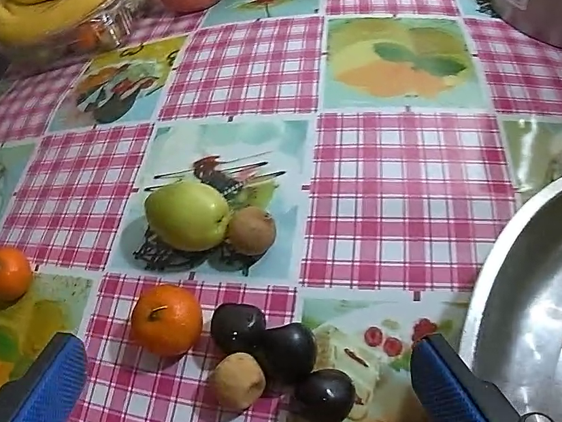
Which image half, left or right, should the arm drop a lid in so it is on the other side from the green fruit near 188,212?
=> right
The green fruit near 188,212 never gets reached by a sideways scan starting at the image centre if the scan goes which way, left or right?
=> right
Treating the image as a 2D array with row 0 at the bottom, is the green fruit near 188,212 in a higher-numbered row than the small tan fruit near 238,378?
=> yes
